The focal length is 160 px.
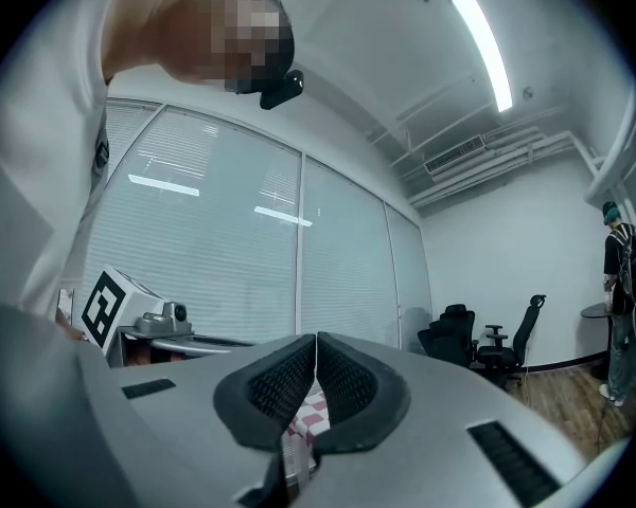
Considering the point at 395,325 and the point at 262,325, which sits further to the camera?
the point at 395,325

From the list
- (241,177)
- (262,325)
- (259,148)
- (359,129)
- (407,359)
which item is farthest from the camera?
(359,129)

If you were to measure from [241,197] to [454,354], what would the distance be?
229.3cm

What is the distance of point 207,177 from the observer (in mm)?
716

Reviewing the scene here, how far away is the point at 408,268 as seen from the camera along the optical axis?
5.767 feet

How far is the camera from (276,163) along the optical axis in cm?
99.9

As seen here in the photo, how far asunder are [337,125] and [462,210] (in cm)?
225.3

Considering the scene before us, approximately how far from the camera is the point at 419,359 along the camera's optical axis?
0.062 meters

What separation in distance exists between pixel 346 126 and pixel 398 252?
1.763 metres

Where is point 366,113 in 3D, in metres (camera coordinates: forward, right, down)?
(1.689, 0.640, -1.900)

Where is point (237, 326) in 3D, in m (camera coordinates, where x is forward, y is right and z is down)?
(0.664, -0.373, 0.337)

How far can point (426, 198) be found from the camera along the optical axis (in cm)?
214.7

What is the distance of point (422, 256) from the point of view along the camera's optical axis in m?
2.164

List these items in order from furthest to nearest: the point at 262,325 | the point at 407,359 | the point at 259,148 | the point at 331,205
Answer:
1. the point at 331,205
2. the point at 259,148
3. the point at 262,325
4. the point at 407,359

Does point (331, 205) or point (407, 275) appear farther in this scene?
point (407, 275)

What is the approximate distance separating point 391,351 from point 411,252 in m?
2.217

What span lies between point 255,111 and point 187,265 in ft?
4.160

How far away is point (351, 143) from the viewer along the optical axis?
169.4 centimetres

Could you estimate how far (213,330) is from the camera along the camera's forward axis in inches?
23.53

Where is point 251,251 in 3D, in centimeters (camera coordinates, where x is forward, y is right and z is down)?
(78.6, -34.0, -1.4)

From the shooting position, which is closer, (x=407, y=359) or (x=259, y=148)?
(x=407, y=359)

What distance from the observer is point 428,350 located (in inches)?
49.13

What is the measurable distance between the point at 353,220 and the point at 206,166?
112.1cm
